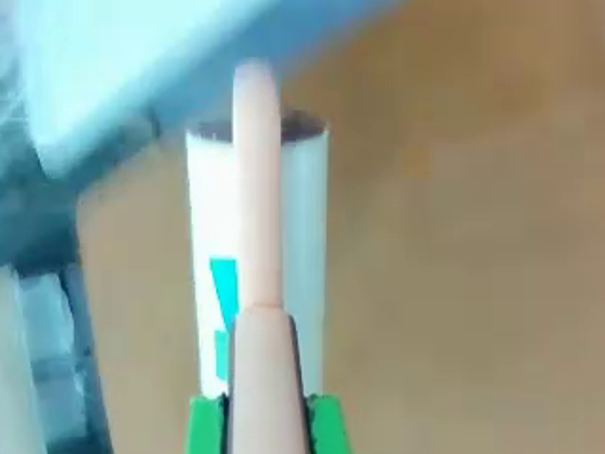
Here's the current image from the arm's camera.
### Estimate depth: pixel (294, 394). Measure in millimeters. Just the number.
142

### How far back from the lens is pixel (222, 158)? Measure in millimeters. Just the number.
188

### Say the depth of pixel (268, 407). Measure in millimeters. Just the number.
136

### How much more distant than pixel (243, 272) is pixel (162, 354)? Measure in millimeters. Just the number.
595

